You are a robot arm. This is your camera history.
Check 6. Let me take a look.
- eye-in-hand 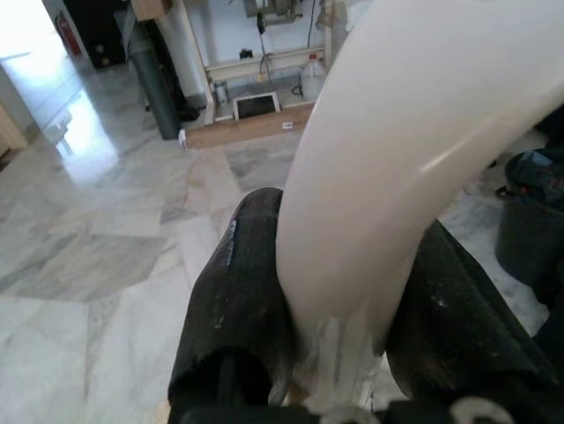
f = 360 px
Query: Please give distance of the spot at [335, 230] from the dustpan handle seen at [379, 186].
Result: 0.5 inches
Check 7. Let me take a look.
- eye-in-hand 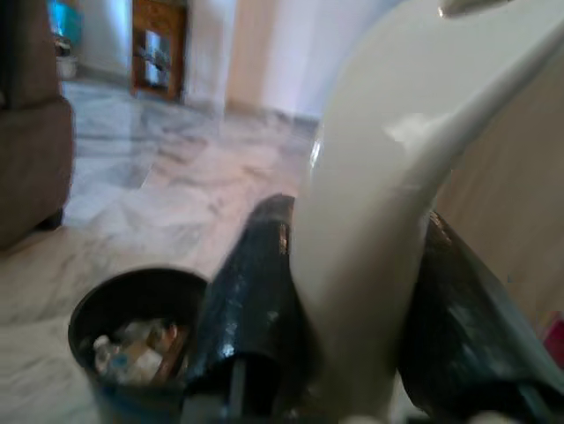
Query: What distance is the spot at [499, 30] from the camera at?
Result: 2.6 inches
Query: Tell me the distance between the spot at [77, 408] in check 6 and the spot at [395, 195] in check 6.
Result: 40.1 inches
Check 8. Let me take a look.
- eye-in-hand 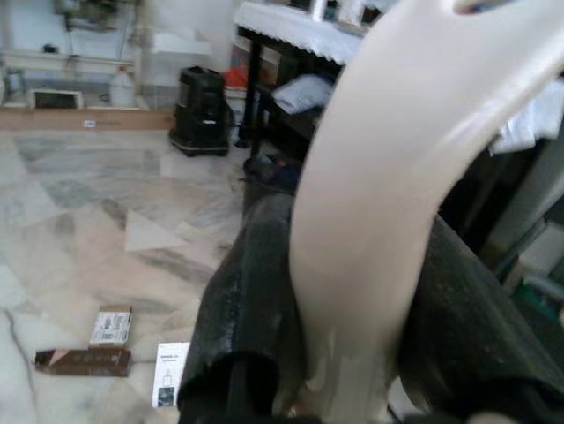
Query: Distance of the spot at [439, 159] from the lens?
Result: 2.7 inches
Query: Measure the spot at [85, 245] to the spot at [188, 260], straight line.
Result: 13.0 inches
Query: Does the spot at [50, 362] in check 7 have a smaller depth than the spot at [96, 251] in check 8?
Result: yes
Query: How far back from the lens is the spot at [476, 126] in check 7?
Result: 2.9 inches
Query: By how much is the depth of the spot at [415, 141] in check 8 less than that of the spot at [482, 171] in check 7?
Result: 31.2 inches
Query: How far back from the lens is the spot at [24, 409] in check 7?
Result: 31.0 inches
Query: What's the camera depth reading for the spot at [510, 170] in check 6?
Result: 34.3 inches
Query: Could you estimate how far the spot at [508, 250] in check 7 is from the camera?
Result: 36.7 inches
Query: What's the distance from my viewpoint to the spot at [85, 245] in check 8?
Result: 44.5 inches
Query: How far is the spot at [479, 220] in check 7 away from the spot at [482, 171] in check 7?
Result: 5.2 inches
